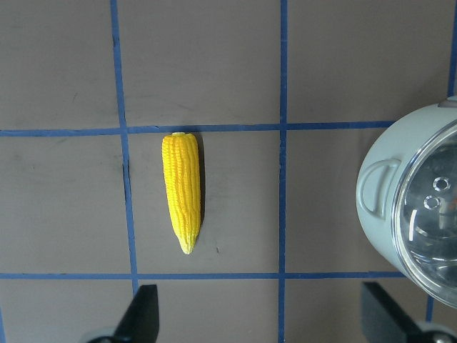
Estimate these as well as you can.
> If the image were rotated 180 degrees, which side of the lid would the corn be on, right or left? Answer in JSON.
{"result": "right"}
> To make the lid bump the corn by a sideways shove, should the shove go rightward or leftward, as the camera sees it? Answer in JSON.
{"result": "leftward"}
